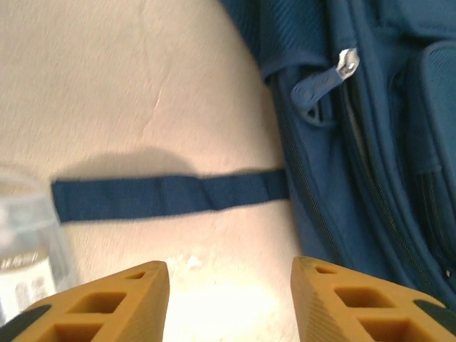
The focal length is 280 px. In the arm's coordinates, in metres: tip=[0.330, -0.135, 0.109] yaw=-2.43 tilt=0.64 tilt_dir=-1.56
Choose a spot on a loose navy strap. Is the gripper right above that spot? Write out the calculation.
Loose navy strap: at (171, 196)
Where the gripper would land: (164, 225)
Error right in the picture ~ -0.002 m
Error up in the picture ~ 0.020 m
Picture right, in the arm's axes = (cos(yaw), sin(yaw)) = (cos(-2.43), sin(-2.43)) = (-0.757, -0.653)
Picture up, in the arm's axes = (-sin(yaw), cos(yaw)) = (0.653, -0.757)
Move = error right * picture right + error up * picture up = -0.002 * (-0.757, -0.653) + 0.020 * (0.653, -0.757) = (0.015, -0.014) m
New position = tip + move = (0.330, -0.135) + (0.015, -0.014) = (0.345, -0.149) m
Distance to move = sqrt(0.015**2 + (-0.014)**2) = 0.021 m
Lined up (within 0.02 m)? 0.021 >= 0.02, so no
